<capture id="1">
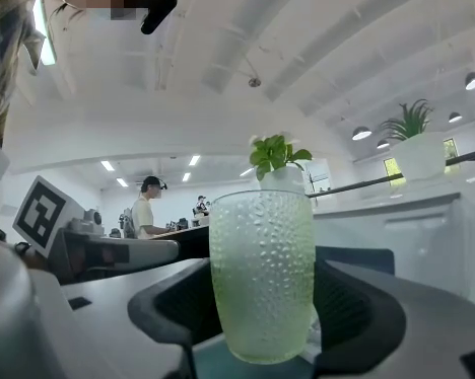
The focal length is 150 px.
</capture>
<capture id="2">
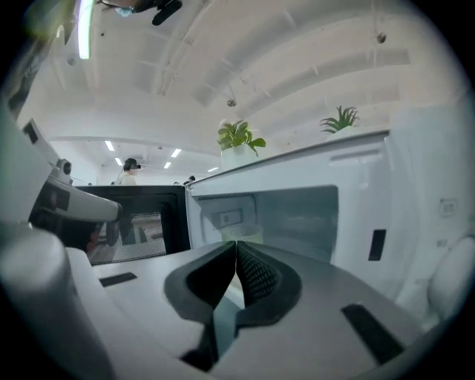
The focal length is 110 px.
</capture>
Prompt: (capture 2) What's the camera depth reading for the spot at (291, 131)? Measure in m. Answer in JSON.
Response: {"value_m": 3.75}

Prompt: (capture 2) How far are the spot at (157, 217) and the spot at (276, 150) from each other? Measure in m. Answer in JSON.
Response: {"value_m": 5.39}

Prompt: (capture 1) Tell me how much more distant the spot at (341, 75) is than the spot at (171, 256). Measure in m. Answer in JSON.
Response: {"value_m": 2.28}

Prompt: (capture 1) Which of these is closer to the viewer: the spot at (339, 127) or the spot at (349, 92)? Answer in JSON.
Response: {"value": "spot at (349, 92)"}

